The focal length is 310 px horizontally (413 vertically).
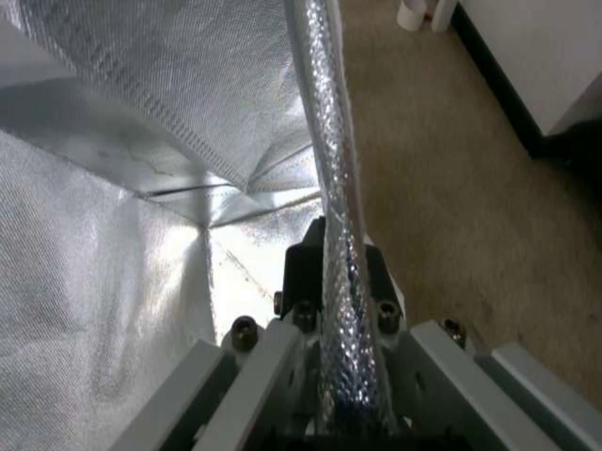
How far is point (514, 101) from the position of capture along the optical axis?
851 mm

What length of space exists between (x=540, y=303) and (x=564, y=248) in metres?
0.147

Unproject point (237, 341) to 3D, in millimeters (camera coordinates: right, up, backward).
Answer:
(-18, -24, -86)

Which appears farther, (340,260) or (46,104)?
(46,104)

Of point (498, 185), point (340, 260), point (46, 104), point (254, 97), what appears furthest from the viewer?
point (498, 185)

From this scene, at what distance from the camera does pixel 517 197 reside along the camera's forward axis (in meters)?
0.757

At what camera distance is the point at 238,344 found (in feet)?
0.283

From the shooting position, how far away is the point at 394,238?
0.664 m

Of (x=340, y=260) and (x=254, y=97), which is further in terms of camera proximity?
(x=254, y=97)

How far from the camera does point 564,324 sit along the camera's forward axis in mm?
642

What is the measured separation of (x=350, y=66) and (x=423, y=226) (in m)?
0.412

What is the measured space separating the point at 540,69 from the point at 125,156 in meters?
0.985

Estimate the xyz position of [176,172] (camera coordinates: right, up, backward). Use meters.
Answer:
(-0.081, 0.027, -0.197)

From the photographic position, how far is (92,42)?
119mm

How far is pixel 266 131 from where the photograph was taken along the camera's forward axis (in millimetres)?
195

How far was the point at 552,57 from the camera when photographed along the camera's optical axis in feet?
2.464

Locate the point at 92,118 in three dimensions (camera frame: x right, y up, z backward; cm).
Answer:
(-9.8, 3.9, -14.2)

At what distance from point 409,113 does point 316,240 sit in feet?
2.607

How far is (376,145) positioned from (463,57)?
1.456 feet

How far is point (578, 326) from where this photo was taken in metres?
0.645

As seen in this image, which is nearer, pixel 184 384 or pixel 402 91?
pixel 184 384

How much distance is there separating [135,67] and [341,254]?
0.112 m

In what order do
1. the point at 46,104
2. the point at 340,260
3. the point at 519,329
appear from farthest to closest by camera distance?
the point at 519,329 > the point at 46,104 > the point at 340,260
